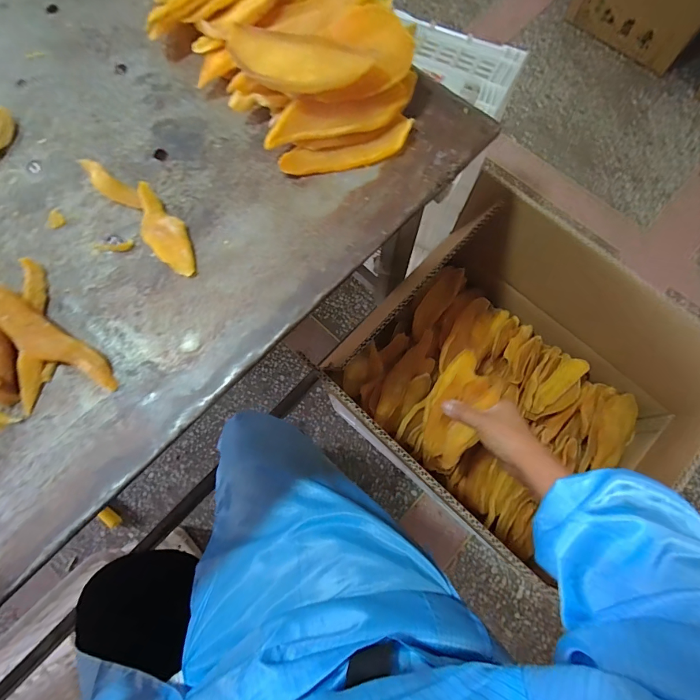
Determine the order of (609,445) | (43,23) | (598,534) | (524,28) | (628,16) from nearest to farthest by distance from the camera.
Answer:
1. (598,534)
2. (43,23)
3. (609,445)
4. (628,16)
5. (524,28)

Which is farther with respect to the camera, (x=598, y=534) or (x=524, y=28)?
(x=524, y=28)

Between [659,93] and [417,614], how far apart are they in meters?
1.889

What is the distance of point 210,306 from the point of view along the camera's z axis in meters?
0.322

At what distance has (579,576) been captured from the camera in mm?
303

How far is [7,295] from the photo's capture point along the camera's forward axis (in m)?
0.313

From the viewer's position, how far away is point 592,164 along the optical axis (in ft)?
4.214

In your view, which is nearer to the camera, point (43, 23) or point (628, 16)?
point (43, 23)

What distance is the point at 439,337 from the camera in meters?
0.596

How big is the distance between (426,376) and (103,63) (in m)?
0.560

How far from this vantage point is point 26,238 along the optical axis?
34.8cm

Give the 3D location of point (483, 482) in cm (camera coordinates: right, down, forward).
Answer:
(19.6, 19.4, 55.0)

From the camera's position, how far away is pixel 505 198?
1.571 ft

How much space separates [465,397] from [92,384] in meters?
0.391

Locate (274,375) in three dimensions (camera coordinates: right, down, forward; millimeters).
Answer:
(-217, 73, 1073)

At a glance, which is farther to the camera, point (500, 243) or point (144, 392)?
point (500, 243)

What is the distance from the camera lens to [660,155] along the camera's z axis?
1292 mm

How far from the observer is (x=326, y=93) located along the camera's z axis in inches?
12.84

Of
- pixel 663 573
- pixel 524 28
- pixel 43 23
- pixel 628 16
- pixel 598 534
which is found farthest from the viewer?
pixel 524 28

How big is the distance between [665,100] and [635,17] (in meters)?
0.308

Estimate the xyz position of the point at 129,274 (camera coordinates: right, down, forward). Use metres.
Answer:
(-0.196, -0.067, 0.334)

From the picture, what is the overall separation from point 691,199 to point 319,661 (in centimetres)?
165.6

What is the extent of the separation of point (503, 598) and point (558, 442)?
1.855 ft
